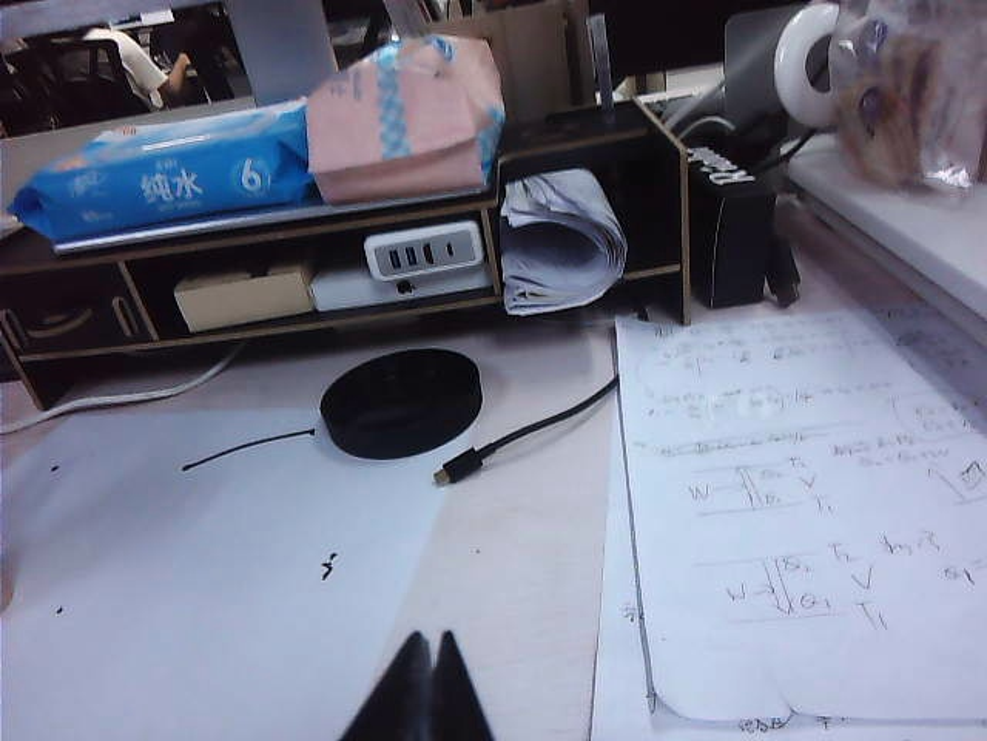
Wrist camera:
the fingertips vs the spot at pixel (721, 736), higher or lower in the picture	higher
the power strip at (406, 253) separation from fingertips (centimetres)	39
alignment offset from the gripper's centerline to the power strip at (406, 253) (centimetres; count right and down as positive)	(-6, 9)
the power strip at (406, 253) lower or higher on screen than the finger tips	higher
